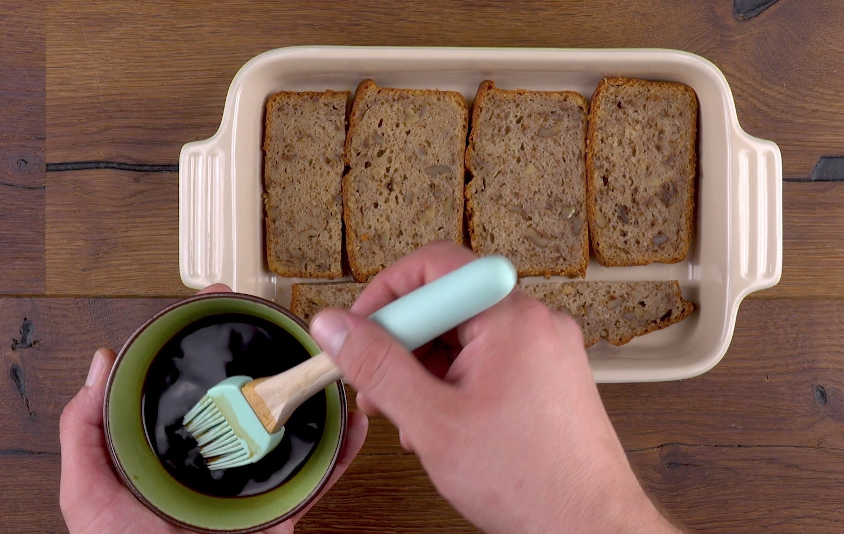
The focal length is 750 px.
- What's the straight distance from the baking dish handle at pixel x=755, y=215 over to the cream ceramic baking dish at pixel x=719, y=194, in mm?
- 23 mm
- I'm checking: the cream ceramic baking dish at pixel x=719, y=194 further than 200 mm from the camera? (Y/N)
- Y
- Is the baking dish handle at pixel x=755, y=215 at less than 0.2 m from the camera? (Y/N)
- N
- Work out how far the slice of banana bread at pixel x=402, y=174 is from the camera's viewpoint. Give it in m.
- 0.45 m
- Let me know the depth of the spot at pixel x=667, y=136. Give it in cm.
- 45 cm
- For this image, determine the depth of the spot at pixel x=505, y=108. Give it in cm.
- 45 cm
